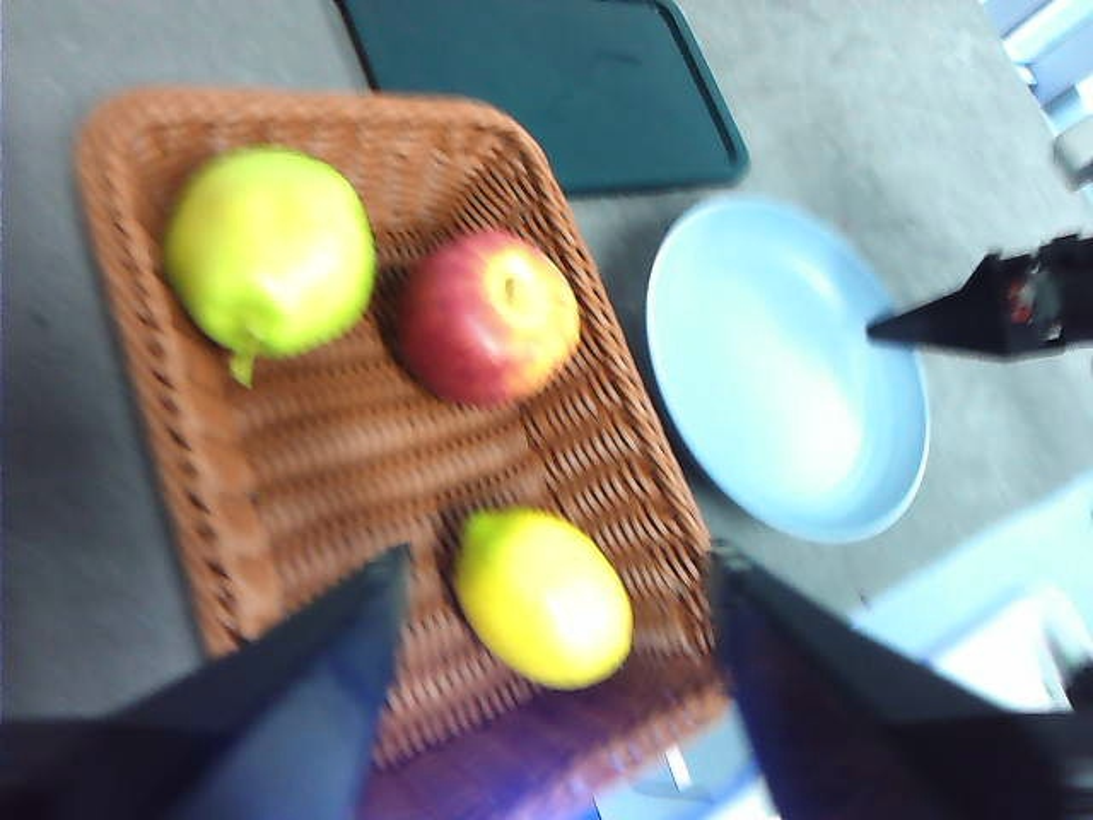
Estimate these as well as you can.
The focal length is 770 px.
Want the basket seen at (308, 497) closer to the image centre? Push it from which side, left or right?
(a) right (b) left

b

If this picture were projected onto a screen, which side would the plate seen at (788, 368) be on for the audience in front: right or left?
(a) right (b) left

a

